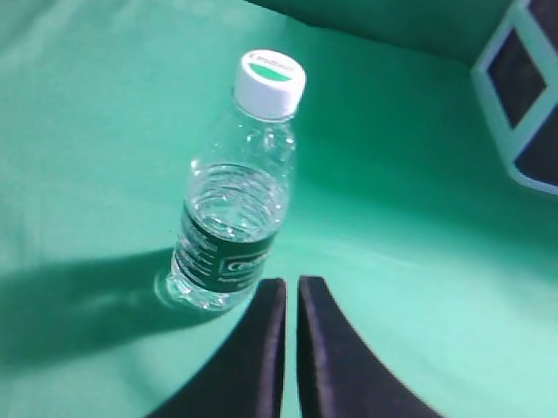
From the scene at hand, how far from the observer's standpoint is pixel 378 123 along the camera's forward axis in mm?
539

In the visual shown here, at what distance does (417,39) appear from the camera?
2.224 feet

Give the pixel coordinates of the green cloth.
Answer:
(85,141)

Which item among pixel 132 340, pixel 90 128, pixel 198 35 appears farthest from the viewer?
pixel 198 35

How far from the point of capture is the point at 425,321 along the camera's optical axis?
367mm

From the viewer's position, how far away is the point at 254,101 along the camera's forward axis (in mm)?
225

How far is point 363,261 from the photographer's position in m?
0.392

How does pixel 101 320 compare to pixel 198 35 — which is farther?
pixel 198 35

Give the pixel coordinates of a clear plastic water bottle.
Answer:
[233, 193]

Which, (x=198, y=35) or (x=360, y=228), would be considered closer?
(x=360, y=228)

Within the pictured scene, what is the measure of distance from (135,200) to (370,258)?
0.617 feet

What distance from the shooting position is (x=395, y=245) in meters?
0.414

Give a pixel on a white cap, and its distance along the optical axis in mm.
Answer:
[269,83], 219 mm

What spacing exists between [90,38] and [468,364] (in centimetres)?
45.4

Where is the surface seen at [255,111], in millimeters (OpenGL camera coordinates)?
(-11, 46, -229)

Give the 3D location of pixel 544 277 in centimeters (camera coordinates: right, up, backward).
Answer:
(23.2, -6.0, -43.5)

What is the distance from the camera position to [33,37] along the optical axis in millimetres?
478

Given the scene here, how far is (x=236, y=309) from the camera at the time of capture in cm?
33.4

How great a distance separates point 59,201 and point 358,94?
1.157 feet

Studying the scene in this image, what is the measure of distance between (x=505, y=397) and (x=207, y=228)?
236 mm
